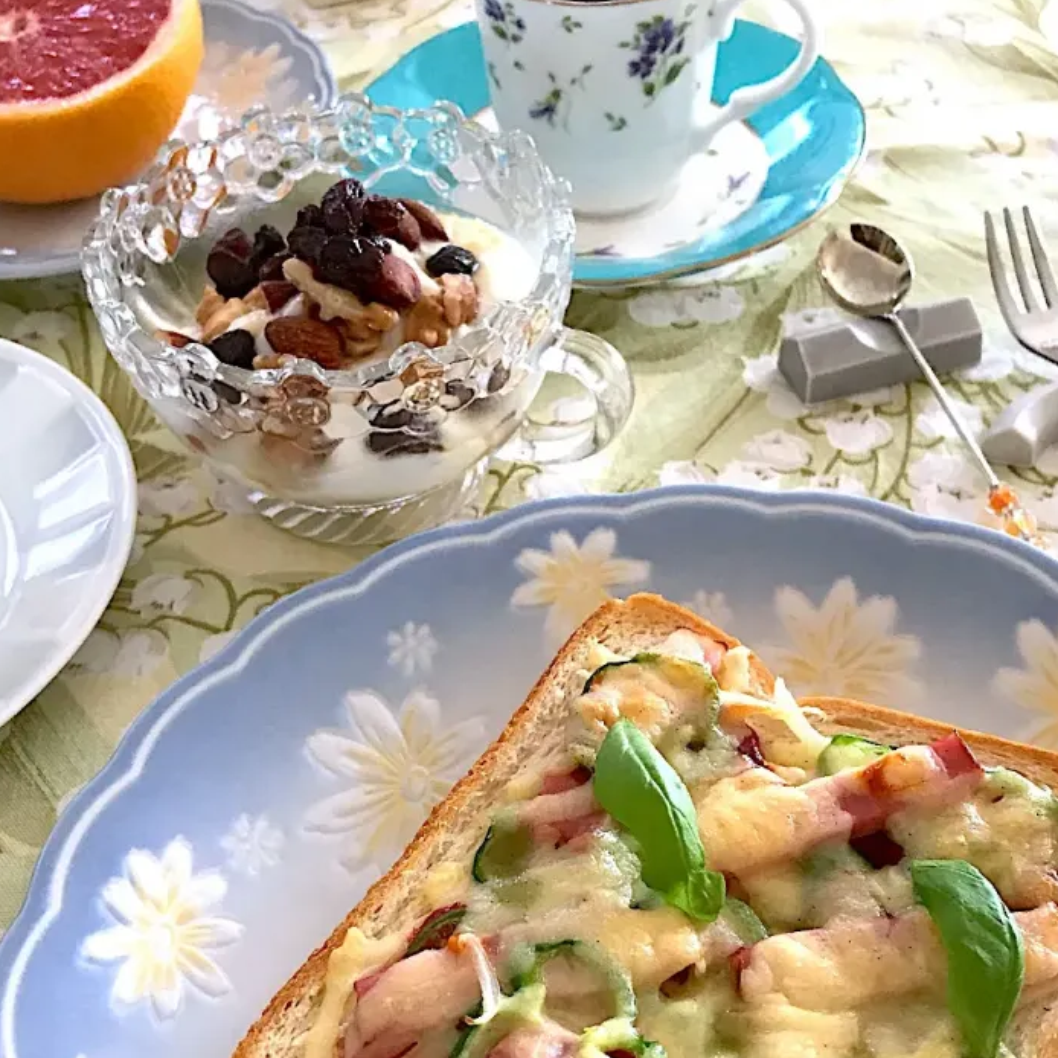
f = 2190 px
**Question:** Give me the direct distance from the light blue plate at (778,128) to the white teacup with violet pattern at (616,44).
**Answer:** Straight line: 6.6 centimeters.

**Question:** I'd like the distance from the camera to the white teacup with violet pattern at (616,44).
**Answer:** 52.1 centimeters or so.

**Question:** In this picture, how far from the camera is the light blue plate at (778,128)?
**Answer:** I'd estimate 56.9 centimeters.

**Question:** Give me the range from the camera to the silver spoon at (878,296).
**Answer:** I'd estimate 52.4 centimeters.

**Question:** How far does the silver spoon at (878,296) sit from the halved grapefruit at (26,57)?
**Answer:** Roughly 21.8 centimeters.

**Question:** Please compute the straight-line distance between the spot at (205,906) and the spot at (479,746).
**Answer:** I'd say 6.6 centimeters.

